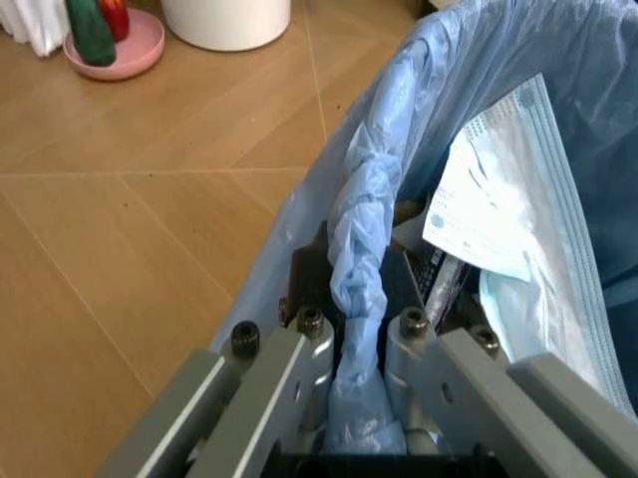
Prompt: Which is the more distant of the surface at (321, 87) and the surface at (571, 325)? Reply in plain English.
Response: The surface at (321, 87) lies farther out.

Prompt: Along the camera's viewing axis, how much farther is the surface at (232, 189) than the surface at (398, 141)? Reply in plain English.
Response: 475 millimeters behind.

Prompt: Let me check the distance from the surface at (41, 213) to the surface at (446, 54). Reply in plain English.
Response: 649 millimeters or so.

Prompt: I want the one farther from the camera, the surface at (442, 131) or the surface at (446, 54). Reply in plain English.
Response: I think the surface at (442, 131).

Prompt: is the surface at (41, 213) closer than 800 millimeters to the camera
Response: Yes

